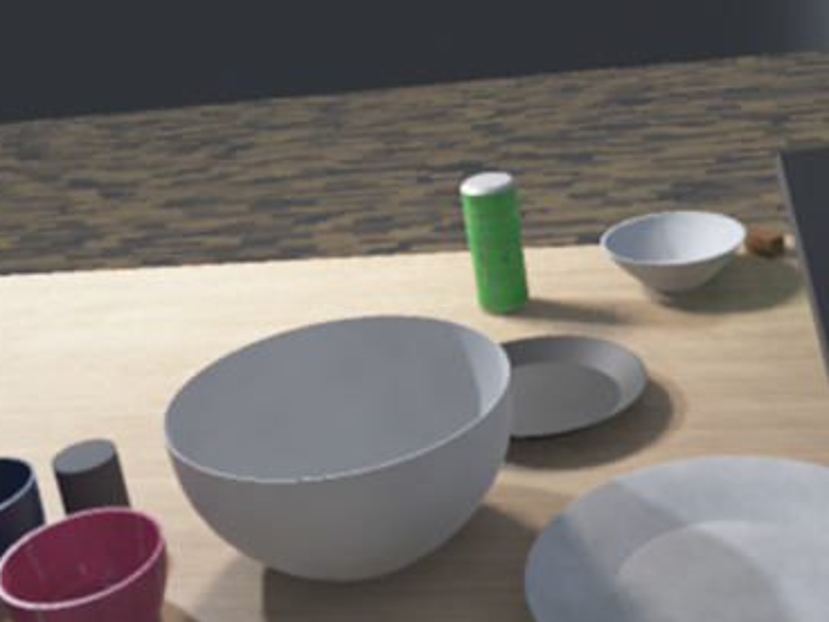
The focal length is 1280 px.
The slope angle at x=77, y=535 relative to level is 83 deg.
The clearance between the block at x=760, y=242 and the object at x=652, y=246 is 3 cm.
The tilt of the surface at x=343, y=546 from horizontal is 68 deg.
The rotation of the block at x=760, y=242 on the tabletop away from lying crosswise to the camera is 59 deg.
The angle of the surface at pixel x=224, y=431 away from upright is 20 deg.
